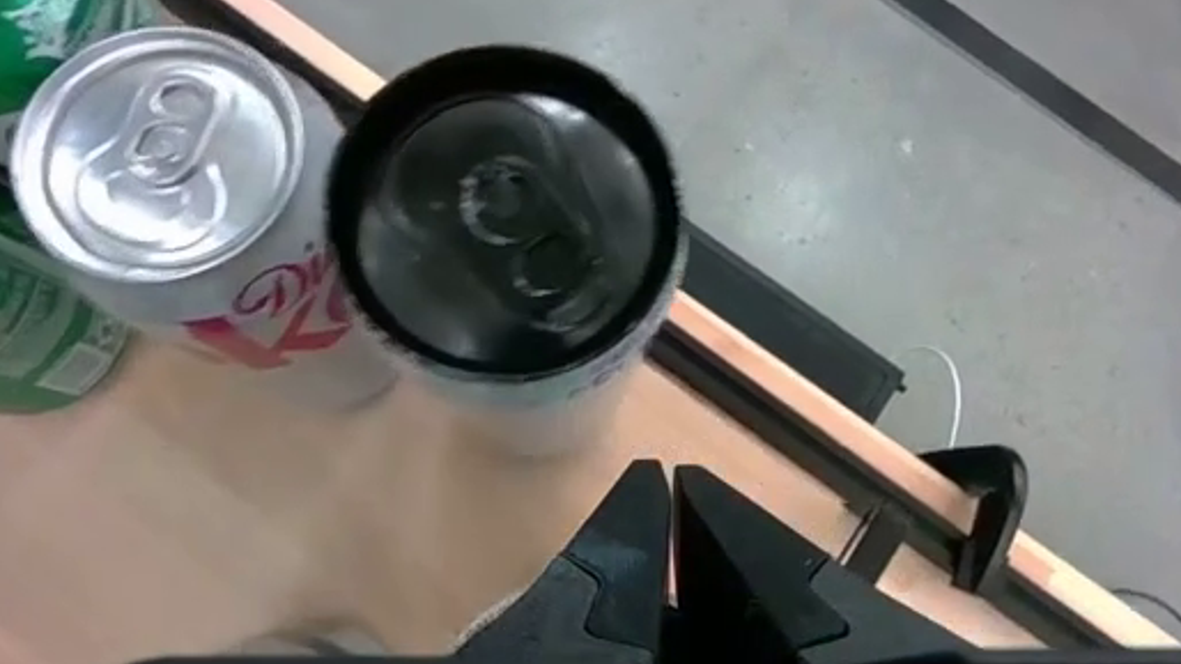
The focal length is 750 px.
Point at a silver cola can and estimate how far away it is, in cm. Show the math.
Location: (173, 143)
Edge pixels: (163, 335), (293, 76)
Size in pixels = √((293 − 163)² + (335 − 76)²) = 290 px
True size ≈ 5.9 cm
Distance = focal length × true size ÷ size in pixels = 750 × 5.9 ÷ 290 = 15.3 cm
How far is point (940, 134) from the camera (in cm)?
138.7
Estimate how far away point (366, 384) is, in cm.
23.7
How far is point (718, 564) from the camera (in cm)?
7.9
